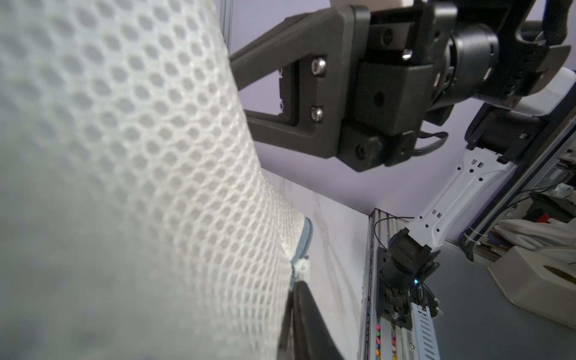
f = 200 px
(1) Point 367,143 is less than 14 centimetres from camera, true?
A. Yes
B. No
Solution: A
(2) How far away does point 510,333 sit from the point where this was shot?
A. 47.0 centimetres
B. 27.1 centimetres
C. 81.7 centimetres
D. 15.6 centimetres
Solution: A
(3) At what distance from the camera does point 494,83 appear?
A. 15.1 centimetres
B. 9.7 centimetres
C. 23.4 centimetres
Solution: A
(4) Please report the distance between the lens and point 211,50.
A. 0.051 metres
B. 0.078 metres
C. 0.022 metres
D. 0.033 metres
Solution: A
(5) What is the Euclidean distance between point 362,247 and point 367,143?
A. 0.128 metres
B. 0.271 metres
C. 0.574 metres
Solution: C
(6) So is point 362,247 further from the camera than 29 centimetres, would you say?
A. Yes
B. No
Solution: A
